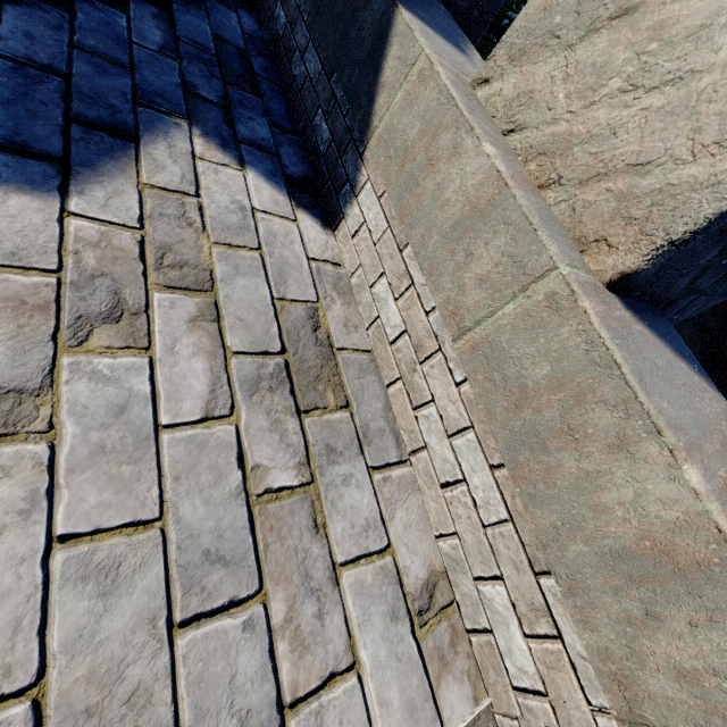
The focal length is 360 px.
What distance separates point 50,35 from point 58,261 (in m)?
1.53

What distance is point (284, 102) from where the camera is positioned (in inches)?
114

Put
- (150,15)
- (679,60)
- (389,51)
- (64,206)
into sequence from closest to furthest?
(679,60) → (64,206) → (389,51) → (150,15)

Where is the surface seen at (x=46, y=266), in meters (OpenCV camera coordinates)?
(-1.19, -0.36, 1.37)

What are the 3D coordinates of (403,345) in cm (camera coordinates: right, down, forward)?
(21, -9, 188)

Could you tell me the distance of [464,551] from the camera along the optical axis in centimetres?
158

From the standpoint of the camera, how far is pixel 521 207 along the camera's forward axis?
53.6 inches

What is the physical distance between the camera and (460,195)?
5.19ft

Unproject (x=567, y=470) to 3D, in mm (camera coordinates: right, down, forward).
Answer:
(687, 362, 1226)

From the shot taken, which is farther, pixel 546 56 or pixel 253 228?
pixel 253 228

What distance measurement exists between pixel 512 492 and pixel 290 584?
0.89 m

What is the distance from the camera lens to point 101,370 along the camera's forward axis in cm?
129

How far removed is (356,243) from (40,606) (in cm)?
203

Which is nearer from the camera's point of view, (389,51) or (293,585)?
(293,585)

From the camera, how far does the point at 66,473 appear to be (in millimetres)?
1107

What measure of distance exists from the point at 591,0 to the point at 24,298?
2.40 metres

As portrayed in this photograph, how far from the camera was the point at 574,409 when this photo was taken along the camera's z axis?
3.96 ft

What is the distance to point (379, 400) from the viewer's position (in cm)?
192

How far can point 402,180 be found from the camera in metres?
1.88

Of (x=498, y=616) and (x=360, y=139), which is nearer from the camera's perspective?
(x=498, y=616)

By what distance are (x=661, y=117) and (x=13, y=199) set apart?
240cm

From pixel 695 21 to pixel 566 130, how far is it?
426mm

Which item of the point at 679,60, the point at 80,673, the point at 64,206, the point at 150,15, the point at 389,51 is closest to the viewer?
the point at 80,673
